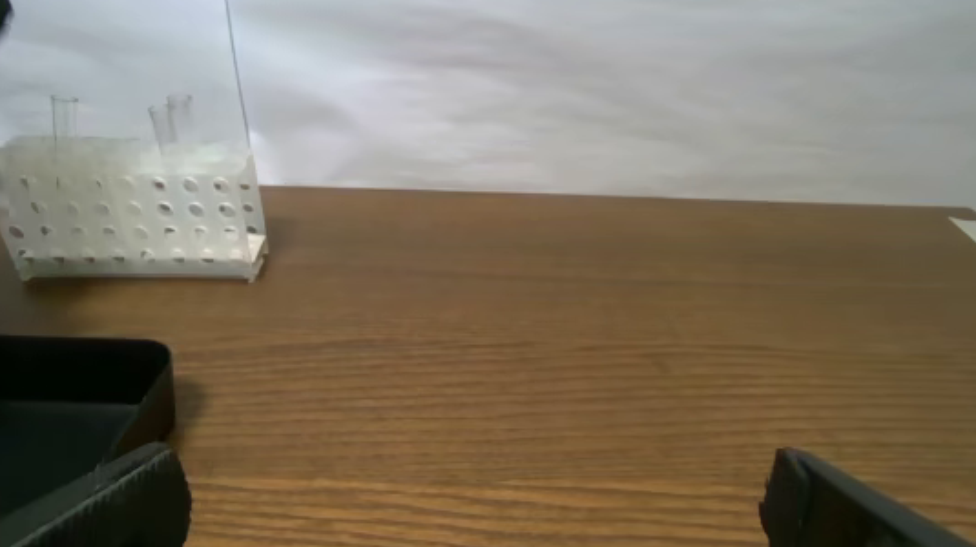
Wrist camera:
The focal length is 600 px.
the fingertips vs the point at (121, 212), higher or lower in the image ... lower
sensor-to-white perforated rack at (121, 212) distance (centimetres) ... 43.1
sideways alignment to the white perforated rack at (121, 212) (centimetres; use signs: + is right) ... -26.2
